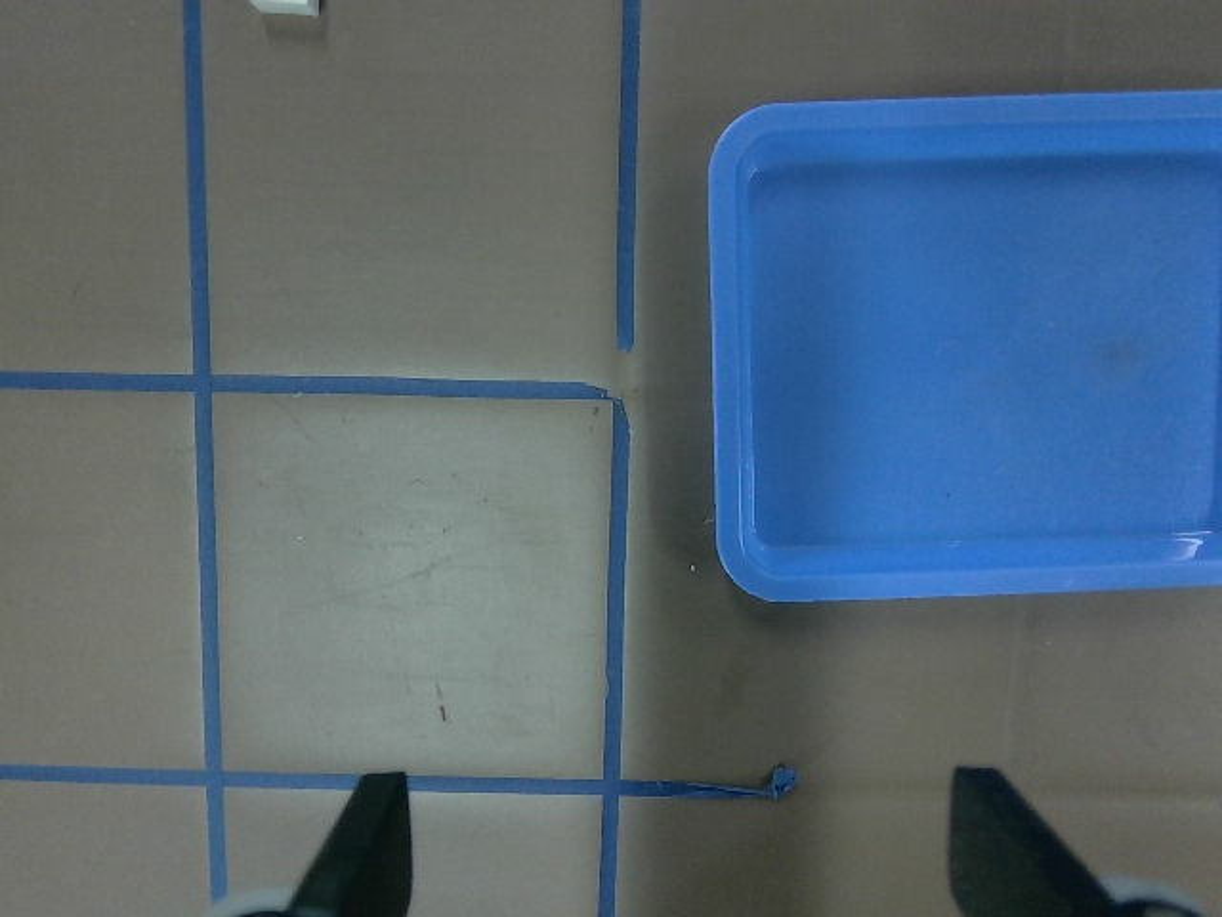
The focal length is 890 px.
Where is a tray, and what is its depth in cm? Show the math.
Position in the image: (969, 287)
Edges: (963, 97), (975, 592)
Size in pixels = sqrt((975 - 963)**2 + (592 - 97)**2) = 495 px
True size ~ 26.4 cm
Depth = focal length * true size / size in pixels = 890 * 26.4 / 495 = 47.5 cm
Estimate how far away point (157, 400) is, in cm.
51.1
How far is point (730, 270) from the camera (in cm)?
47.2
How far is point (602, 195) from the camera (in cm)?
49.7
